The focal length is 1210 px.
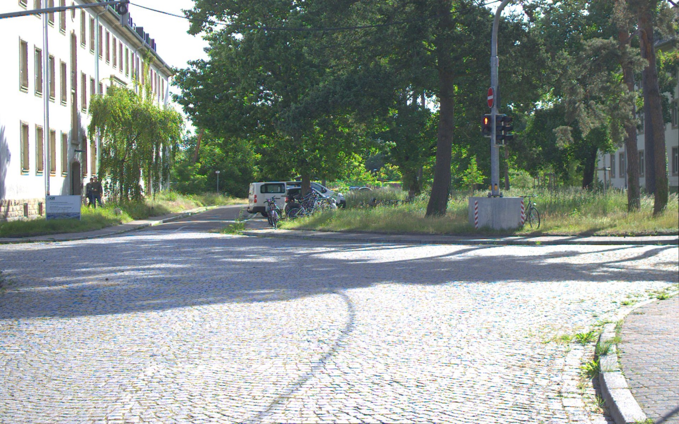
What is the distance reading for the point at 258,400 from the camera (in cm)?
855

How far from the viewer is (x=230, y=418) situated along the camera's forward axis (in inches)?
311

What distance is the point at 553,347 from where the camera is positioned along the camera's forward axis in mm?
11809

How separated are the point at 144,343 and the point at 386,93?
92.1ft

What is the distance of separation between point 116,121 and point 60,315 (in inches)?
1990

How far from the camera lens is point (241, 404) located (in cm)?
840

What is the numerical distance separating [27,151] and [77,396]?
138 ft

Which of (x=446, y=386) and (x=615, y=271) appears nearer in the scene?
(x=446, y=386)

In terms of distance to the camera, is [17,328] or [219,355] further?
[17,328]

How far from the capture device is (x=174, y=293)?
1692 centimetres

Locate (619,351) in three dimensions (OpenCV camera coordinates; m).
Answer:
(2.41, 1.21, 10.33)

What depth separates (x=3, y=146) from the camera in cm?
4576

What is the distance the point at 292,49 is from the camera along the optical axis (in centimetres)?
5176

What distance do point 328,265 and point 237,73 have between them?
33449 mm

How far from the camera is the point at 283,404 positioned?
8.45m

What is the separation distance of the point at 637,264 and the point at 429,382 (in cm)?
1463

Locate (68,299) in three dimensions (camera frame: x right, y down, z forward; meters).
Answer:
(-3.67, 1.25, 16.55)

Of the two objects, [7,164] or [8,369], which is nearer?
[8,369]

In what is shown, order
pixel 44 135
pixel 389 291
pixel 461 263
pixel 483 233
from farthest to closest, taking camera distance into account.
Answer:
pixel 44 135 > pixel 483 233 > pixel 461 263 > pixel 389 291

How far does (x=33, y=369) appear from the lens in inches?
402

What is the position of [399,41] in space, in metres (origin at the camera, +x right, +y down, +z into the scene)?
(1.96, -5.17, 37.98)

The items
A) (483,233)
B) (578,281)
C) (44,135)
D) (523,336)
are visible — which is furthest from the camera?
(44,135)

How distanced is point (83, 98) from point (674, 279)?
4601cm
